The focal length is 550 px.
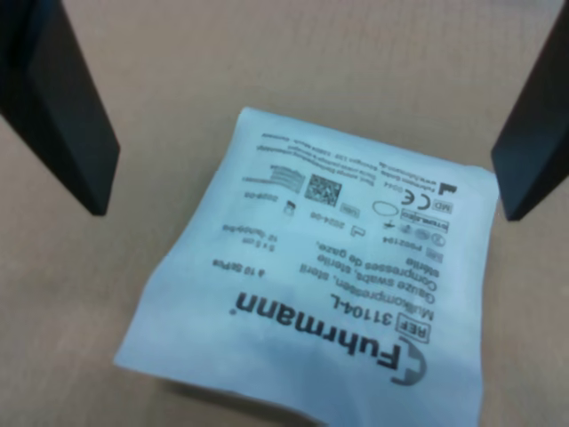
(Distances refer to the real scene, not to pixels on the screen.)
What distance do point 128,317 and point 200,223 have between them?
0.033m

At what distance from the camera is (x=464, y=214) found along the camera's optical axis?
0.458ft

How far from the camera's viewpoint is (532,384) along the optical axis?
0.142m

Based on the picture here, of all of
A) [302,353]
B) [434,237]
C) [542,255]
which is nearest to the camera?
[302,353]

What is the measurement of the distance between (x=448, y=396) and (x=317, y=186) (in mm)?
57

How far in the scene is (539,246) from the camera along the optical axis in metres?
0.167

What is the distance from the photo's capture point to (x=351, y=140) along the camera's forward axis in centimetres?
15.0

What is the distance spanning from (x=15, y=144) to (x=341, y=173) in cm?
10.0

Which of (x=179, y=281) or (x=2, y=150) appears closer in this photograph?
(x=179, y=281)

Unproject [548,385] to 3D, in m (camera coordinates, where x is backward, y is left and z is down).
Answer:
(-0.142, -0.067, 0.044)

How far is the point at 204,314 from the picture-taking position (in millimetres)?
113

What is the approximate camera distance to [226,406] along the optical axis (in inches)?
5.12

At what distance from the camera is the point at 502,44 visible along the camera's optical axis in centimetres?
22.3

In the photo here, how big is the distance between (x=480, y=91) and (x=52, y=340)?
0.542ft

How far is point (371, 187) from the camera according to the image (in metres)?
0.140

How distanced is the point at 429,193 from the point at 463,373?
1.88 inches

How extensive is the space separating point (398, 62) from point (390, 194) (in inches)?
3.49

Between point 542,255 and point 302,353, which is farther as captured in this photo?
point 542,255

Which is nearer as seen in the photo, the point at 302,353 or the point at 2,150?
the point at 302,353

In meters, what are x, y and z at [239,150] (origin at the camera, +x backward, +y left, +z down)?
(-0.145, 0.012, -0.016)

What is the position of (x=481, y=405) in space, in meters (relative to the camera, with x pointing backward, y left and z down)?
(-0.137, -0.048, 0.048)

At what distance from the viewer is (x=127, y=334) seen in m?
0.112

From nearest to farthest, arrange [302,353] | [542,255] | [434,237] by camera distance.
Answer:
1. [302,353]
2. [434,237]
3. [542,255]
